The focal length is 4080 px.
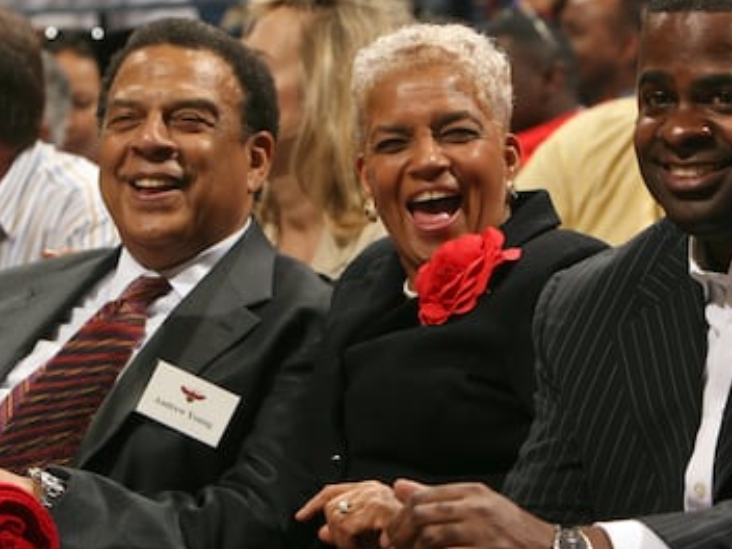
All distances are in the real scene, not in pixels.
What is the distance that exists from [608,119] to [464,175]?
7.65 feet

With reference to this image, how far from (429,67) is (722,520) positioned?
2240 millimetres

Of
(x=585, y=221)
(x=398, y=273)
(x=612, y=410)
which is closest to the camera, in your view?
(x=612, y=410)

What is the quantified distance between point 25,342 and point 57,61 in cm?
509

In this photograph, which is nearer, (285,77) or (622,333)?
(622,333)

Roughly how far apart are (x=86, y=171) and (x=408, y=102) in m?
2.74

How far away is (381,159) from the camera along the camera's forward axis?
751cm

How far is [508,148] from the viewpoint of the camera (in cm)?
758

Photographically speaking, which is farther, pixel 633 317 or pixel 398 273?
pixel 398 273

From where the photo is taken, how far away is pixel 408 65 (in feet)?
24.7

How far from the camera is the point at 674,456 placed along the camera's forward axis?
586 centimetres

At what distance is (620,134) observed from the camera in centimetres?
959

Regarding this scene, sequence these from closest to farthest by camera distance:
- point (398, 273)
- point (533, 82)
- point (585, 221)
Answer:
point (398, 273)
point (585, 221)
point (533, 82)

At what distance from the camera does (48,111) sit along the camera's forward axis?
1229 cm

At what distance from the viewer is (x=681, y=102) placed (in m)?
5.83

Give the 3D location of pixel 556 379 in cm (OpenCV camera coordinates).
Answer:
(29, 16, 624)

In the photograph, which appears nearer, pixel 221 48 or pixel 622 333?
pixel 622 333

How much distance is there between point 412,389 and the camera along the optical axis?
6.93m

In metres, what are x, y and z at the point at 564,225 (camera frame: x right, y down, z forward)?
(0.46, -0.11, 9.50)

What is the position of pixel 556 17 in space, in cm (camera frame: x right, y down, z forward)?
(66, -90, 1425)

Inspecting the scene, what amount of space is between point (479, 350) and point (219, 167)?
48.8 inches

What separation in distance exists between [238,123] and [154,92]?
0.66 ft

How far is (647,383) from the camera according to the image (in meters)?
5.97
